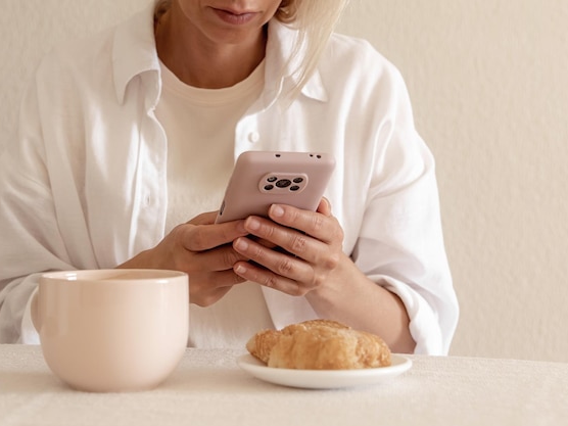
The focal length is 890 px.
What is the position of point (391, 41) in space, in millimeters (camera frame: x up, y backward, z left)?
(338, -1754, -212)

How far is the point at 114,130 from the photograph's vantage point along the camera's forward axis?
127 cm

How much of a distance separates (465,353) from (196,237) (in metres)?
0.99

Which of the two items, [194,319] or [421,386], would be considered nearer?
[421,386]

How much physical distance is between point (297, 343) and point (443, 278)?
0.64m

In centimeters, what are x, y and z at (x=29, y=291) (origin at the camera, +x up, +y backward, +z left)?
(-10, -115, 33)

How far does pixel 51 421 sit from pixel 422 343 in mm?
697

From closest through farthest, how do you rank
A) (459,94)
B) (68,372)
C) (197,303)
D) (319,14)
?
(68,372), (197,303), (319,14), (459,94)

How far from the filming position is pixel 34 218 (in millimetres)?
1258

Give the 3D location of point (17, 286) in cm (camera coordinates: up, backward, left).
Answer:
(-10, -119, 35)

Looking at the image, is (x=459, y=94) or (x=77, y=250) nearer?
(x=77, y=250)

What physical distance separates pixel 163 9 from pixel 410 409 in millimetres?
978

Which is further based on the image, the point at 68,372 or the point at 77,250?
the point at 77,250

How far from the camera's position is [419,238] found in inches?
49.3

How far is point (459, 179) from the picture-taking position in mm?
1772

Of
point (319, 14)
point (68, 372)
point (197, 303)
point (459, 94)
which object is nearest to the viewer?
point (68, 372)

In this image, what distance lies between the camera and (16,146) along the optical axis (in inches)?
50.7

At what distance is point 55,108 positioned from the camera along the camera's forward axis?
1.29 meters

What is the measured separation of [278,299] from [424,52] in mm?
740

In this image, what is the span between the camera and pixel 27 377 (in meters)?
0.69

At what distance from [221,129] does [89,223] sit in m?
0.23

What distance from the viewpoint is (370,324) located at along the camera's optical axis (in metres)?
1.14

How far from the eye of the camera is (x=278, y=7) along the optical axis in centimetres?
133
